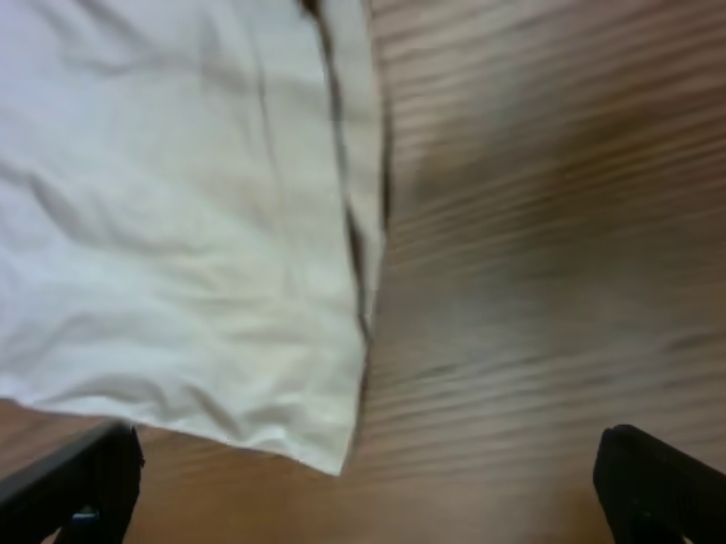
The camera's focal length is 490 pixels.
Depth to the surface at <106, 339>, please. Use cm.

29.9 centimeters

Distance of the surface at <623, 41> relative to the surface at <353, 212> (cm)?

11.9 centimeters

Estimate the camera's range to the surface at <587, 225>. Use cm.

19.0 centimeters

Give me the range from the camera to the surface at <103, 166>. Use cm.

24.9 centimeters

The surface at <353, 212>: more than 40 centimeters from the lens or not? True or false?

False

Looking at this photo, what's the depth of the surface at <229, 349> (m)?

0.272 meters

